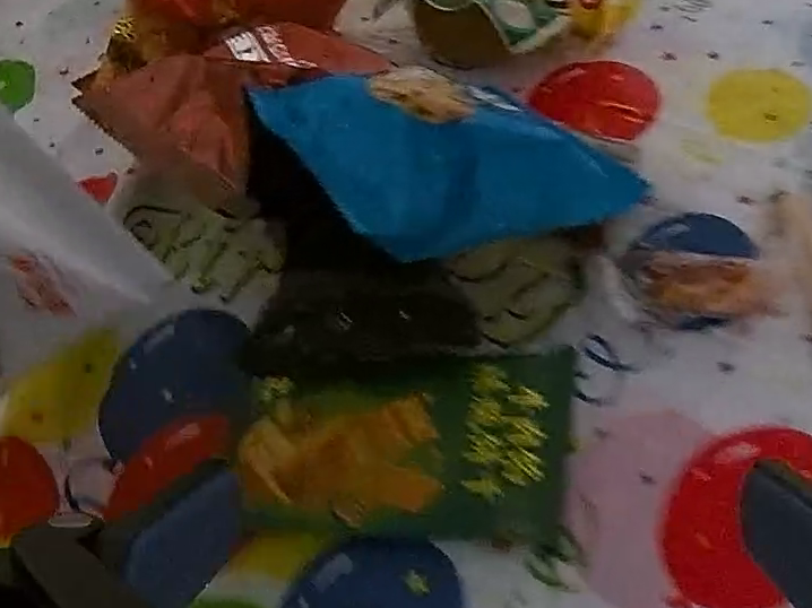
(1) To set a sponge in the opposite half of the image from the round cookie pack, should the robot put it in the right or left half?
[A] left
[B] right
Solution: A
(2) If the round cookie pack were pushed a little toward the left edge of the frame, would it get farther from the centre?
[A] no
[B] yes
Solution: A
